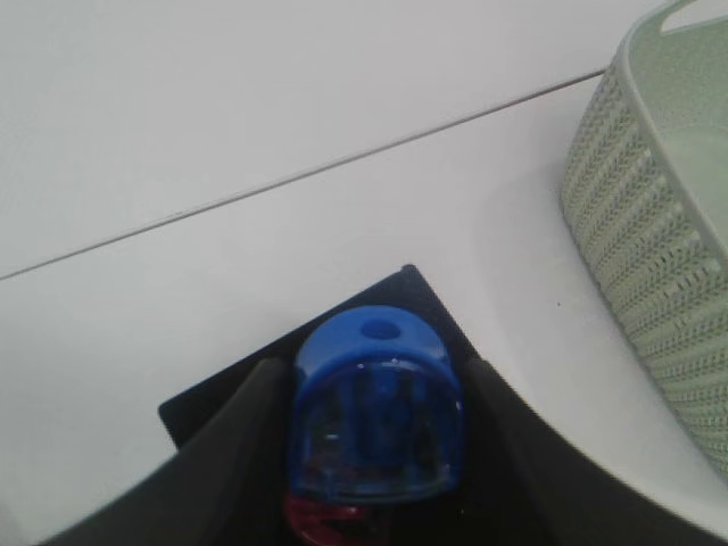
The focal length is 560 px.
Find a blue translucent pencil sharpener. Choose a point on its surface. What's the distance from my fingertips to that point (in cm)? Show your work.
Where the fingertips would meet: at (374, 402), depth ≈ 12.0 cm
Blue translucent pencil sharpener: at (378, 425), depth ≈ 9.2 cm
Forward = object depth − fingertip depth = 9.2 − 12.0 = -2.8 cm
Right of the fingertips ≈ 0.0 cm
Down from the fingertips ≈ -0.4 cm
Total distance = √(forward² + right² + down²) = √((-2.8)² + 0.0² + (-0.4)²) = 2.8 cm
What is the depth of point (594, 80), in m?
0.309
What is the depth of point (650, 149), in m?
0.199
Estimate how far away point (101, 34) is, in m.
0.286
